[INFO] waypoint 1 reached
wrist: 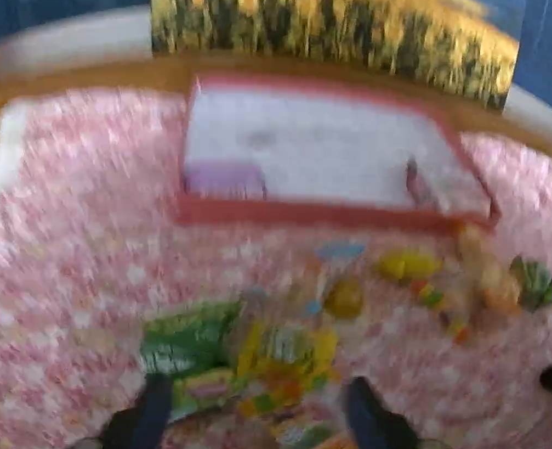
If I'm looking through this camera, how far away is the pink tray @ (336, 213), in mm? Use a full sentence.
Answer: The camera sees the pink tray @ (336, 213) at a depth of 231 millimetres.
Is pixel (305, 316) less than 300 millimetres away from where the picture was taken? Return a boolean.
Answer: True
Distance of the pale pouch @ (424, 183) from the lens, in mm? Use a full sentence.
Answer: The range from the camera to the pale pouch @ (424, 183) is 276 millimetres.
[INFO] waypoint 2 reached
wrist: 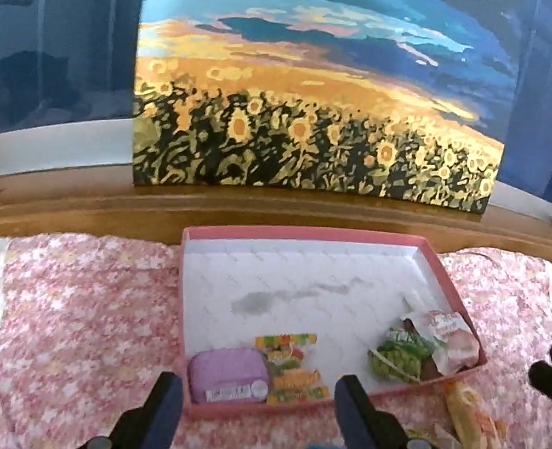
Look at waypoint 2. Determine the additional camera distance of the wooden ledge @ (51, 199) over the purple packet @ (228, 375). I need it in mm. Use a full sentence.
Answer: Relative to the purple packet @ (228, 375), the wooden ledge @ (51, 199) is further back by 67 millimetres.
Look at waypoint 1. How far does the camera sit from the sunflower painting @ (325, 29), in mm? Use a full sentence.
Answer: Looking through the camera, the sunflower painting @ (325, 29) is about 342 millimetres away.
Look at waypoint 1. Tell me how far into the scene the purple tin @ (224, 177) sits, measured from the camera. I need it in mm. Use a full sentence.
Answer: The range from the camera to the purple tin @ (224, 177) is 249 millimetres.
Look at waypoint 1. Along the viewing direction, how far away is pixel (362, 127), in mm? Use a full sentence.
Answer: The picture puts pixel (362, 127) at a depth of 354 millimetres.
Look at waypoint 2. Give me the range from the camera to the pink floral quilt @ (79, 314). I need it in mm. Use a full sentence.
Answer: Seen from the camera, the pink floral quilt @ (79, 314) lies at a depth of 252 millimetres.
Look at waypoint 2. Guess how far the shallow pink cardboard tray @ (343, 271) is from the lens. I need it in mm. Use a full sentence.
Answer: The shallow pink cardboard tray @ (343, 271) is at a depth of 353 millimetres.
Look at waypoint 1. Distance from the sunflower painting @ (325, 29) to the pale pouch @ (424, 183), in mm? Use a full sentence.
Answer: A straight line from the pale pouch @ (424, 183) to the sunflower painting @ (325, 29) would be 212 millimetres long.
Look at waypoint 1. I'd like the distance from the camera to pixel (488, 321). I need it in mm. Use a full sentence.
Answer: Along the camera's viewing axis, pixel (488, 321) is 205 millimetres out.
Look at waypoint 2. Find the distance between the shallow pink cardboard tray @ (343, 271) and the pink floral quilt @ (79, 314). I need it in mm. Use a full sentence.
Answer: The real-world distance between the shallow pink cardboard tray @ (343, 271) and the pink floral quilt @ (79, 314) is approximately 268 millimetres.
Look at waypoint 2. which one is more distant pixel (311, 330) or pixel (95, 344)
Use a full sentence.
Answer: Between pixel (311, 330) and pixel (95, 344), the greater distance from the camera belongs to pixel (311, 330).
